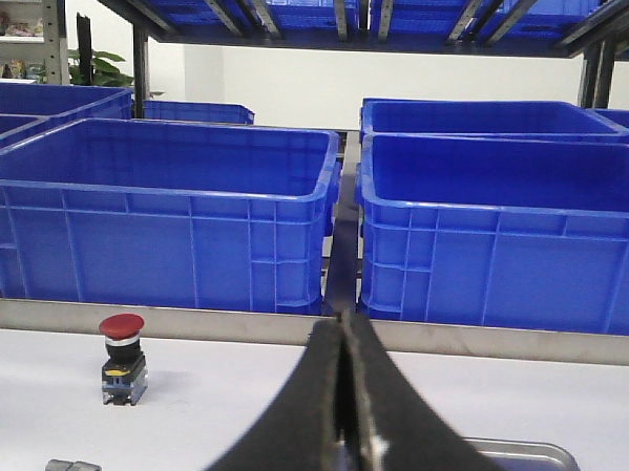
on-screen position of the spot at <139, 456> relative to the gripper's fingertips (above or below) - Below.
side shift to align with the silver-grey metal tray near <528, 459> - 0.153 metres right.
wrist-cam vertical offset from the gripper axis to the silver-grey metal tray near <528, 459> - 0.263 metres down.
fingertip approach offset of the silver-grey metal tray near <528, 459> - 0.228 metres.
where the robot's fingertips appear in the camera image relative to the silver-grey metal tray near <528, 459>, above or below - Above.
